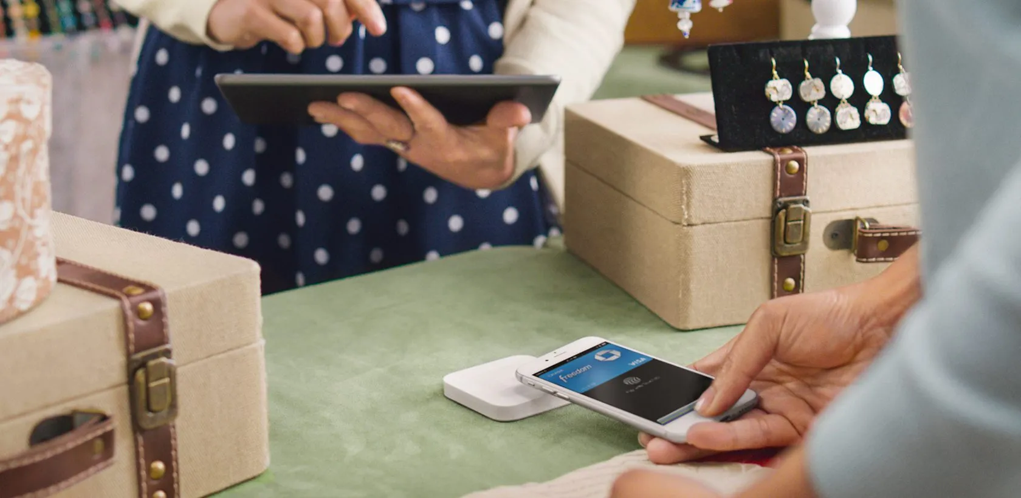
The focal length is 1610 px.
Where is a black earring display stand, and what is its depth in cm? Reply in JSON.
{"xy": [790, 57], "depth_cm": 106.7}
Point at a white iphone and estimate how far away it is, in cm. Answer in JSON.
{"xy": [628, 386], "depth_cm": 92.0}
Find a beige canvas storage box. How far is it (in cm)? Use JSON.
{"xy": [727, 210], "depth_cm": 105.4}
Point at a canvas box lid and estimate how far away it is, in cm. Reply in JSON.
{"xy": [718, 175], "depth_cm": 104.5}
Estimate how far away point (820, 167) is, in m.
1.065
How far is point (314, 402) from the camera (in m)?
0.944
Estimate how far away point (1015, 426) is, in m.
0.622
